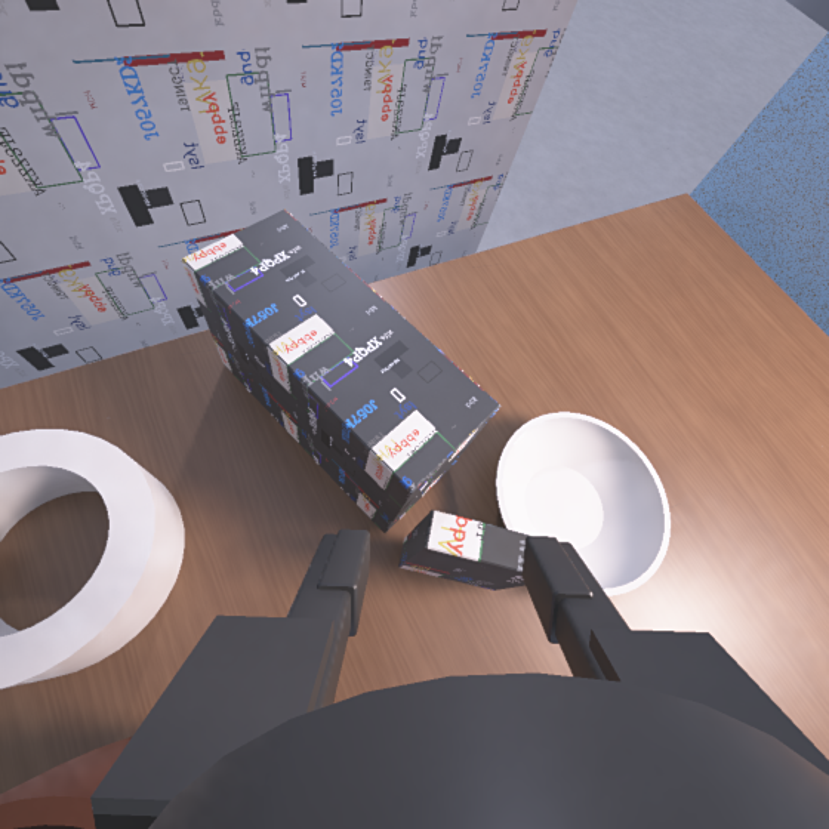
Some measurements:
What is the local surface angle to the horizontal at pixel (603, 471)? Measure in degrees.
35°

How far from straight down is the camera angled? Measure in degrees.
27°

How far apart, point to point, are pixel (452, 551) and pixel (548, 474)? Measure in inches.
5.6in

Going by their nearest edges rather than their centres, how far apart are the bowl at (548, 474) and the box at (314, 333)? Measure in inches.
1.0in

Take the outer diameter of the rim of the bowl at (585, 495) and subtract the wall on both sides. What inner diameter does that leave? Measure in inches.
4.4in

